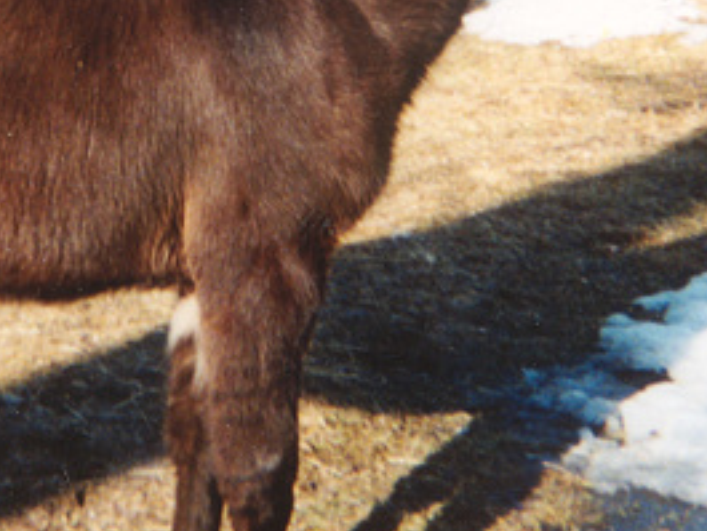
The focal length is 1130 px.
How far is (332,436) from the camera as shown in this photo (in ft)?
13.4

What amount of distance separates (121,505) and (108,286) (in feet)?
3.87

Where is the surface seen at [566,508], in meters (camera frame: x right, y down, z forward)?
(0.64, 0.75, 3.75)

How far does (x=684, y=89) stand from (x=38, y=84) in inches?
295

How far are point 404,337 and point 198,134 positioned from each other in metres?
2.61

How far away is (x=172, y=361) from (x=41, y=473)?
1058mm

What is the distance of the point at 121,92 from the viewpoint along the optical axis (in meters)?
2.37

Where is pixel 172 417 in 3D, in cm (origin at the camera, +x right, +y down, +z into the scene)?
(-46, 38, 285)

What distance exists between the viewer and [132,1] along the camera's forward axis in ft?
7.84

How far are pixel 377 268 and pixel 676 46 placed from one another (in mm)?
5825

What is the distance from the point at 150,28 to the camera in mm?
2389

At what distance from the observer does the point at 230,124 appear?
242 cm

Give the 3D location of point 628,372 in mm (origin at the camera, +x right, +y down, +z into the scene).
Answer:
(1042, 404, 4682)

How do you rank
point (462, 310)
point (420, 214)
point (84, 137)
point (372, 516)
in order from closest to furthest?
point (84, 137), point (372, 516), point (462, 310), point (420, 214)

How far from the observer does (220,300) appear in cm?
245

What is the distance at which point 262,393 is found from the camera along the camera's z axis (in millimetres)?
2500

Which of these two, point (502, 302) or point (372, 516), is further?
point (502, 302)

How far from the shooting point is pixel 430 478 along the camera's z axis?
3905mm

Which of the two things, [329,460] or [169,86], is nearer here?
[169,86]

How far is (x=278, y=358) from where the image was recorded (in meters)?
2.49

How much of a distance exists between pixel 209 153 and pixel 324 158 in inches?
9.8

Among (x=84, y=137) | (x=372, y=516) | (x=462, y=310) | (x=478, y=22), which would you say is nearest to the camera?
(x=84, y=137)

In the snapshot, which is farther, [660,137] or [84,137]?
[660,137]
